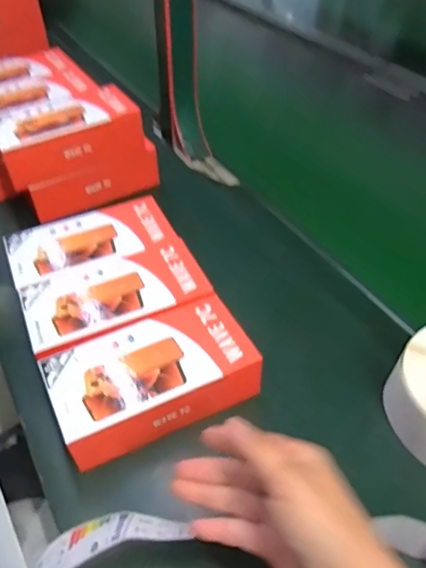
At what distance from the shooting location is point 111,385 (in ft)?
1.33

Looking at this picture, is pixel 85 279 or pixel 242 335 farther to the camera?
pixel 85 279

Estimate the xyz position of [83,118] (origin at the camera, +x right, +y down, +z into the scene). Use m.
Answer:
(-0.164, -0.203, 0.625)

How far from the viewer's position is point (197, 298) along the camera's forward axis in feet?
1.56

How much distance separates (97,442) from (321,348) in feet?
0.93

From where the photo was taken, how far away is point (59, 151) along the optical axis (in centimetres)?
61.7

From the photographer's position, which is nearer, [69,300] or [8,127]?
[69,300]

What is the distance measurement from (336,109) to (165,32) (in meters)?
1.85

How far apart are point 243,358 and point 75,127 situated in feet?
1.23

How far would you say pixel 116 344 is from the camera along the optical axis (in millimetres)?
432

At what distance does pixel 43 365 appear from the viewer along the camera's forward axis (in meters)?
0.42

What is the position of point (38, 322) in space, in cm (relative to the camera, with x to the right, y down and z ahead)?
(-16.8, 3.8, 45.6)

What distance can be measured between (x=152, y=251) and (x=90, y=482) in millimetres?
245

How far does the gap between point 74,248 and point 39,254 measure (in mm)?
38

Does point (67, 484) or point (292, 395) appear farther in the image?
point (292, 395)

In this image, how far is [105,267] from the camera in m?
0.51

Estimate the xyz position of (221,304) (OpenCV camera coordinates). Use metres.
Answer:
(0.007, 0.022, 0.471)

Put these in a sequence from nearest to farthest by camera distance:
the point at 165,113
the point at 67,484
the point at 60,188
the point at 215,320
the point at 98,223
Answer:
the point at 67,484
the point at 215,320
the point at 98,223
the point at 60,188
the point at 165,113

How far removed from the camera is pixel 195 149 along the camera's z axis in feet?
2.55

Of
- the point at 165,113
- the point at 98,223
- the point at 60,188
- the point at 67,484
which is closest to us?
the point at 67,484

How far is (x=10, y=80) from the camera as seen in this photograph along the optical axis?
72.6cm

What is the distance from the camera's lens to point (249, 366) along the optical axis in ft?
1.39

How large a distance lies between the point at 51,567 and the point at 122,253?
12.25 inches
